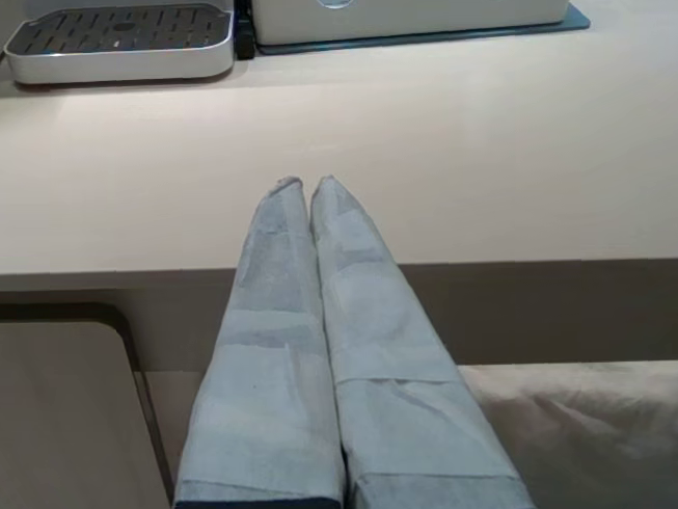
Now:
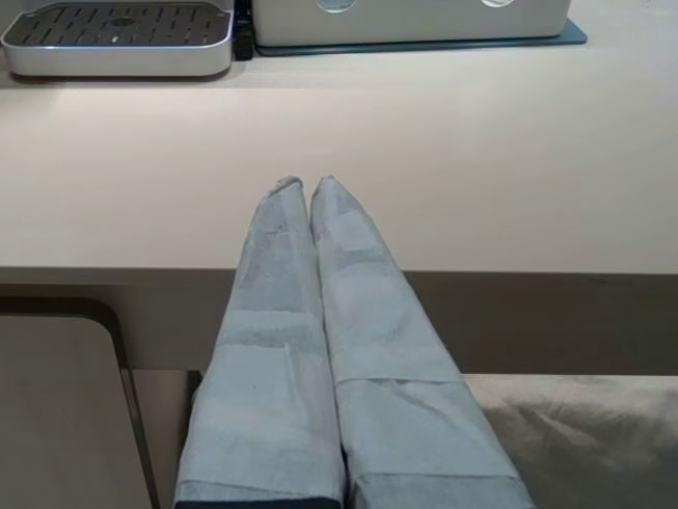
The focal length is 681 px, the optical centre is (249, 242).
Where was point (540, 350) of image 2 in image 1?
[552, 338]
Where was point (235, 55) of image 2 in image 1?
[237, 55]
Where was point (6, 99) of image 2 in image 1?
[11, 108]
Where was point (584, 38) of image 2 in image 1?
[587, 23]
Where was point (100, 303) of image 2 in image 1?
[110, 307]
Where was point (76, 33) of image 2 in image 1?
[78, 40]
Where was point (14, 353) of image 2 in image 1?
[27, 359]
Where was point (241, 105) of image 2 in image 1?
[244, 105]
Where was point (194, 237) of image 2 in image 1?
[201, 238]
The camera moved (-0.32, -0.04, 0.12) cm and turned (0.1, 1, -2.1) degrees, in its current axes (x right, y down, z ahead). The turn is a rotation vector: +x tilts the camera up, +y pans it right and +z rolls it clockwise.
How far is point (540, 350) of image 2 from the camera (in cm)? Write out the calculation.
Match in image 1: (552, 338)
Lens distortion: small
With the camera's turn undone = (552, 338) rotated by (-0.1, -1, 2.1) degrees = (534, 349)
Shift in x = 534 − 540 = -6 px, too small to triangulate
Estimated depth ≈ 41.9 cm
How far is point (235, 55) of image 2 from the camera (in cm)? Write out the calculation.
Match in image 1: (237, 55)
Lens distortion: small
With the camera's turn undone = (237, 55) rotated by (-0.1, -1, 2.1) degrees = (232, 56)
Shift in x = 232 − 235 = -3 px, too small to triangulate
Estimated depth ≈ 58.1 cm
